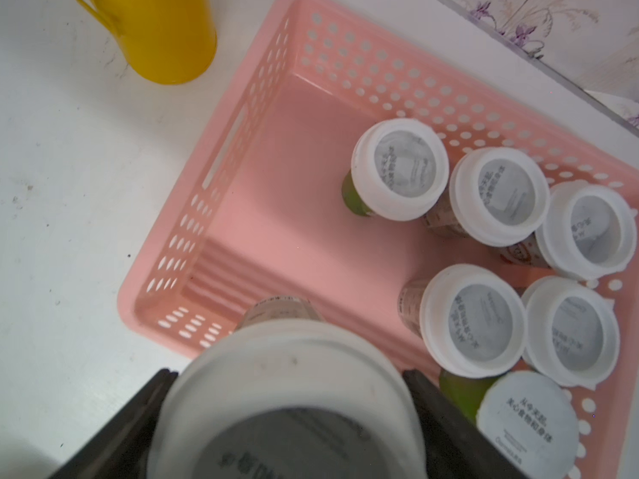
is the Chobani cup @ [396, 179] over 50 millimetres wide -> Yes.
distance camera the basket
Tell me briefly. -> From where the picture was taken, the basket is about 268 millimetres away.
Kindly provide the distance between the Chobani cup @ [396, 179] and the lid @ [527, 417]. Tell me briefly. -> The distance from the Chobani cup @ [396, 179] to the lid @ [527, 417] is 182 millimetres.
